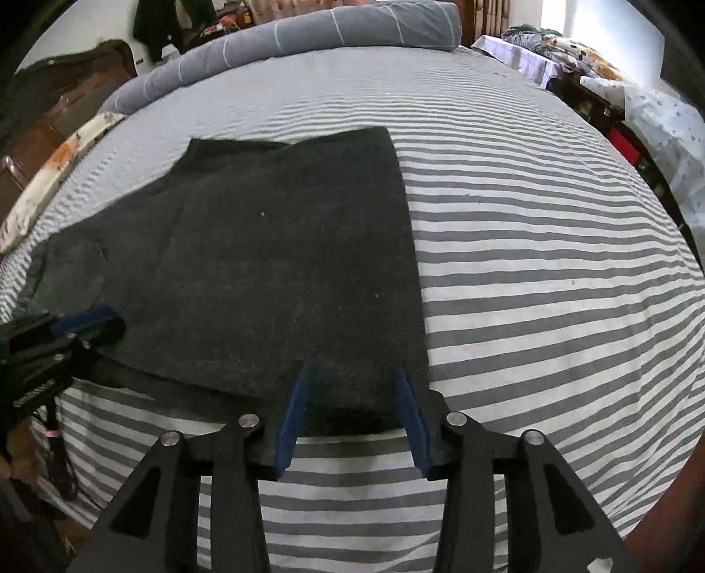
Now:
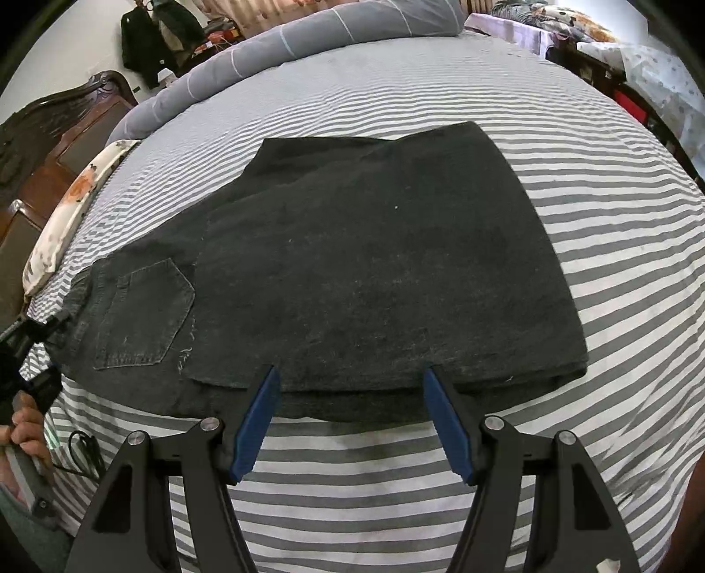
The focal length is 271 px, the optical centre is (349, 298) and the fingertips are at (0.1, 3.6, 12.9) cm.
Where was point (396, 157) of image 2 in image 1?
[287, 162]
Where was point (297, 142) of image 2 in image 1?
[215, 144]
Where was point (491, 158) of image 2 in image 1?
[383, 165]
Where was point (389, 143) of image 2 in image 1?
[286, 148]
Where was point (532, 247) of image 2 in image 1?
[389, 264]
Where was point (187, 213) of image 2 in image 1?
[123, 201]
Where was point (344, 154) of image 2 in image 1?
[247, 158]
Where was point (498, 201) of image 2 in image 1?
[371, 210]
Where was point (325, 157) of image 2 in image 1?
[232, 159]
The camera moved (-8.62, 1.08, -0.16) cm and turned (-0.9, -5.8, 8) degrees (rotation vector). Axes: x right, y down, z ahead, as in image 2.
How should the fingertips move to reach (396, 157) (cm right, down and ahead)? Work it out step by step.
Same point in image 1: (287, 162)
Lens distortion: too large to triangulate
Estimated depth ~ 21.1 cm
Right of the camera ~ 4.1 cm
Down from the camera ~ -12.3 cm
From the fingertips = (right, down, depth) - fingertips = (4.1, -12.3, 21.1) - (0.1, 3.6, 12.9) = (4.0, -15.9, 8.2) cm
Would closing now pinch that exact spot? no
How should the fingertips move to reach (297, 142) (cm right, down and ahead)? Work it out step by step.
Same point in image 1: (215, 144)
Lens distortion: too large to triangulate
Estimated depth ~ 23.4 cm
Right of the camera ~ -5.2 cm
Down from the camera ~ -15.5 cm
From the fingertips = (right, down, depth) - fingertips = (-5.2, -15.5, 23.4) - (0.1, 3.6, 12.9) = (-5.3, -19.1, 10.5) cm
Would closing now pinch that exact spot? no
